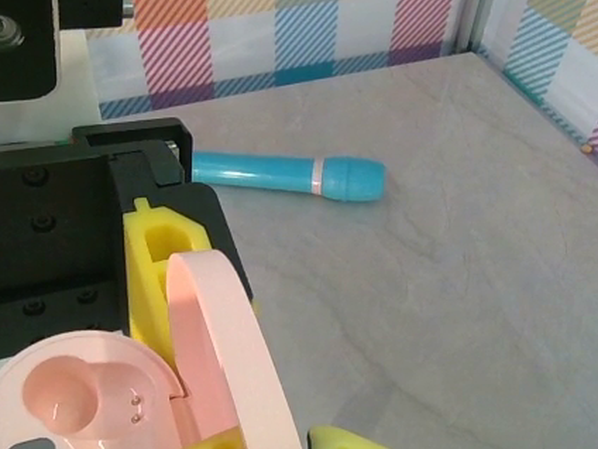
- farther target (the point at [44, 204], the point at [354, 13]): The point at [354, 13].
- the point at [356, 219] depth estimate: 559 millimeters.
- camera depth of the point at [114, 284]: 168 millimeters.
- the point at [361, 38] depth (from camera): 790 millimeters.
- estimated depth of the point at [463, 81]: 743 millimeters.
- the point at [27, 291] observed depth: 159 millimeters.
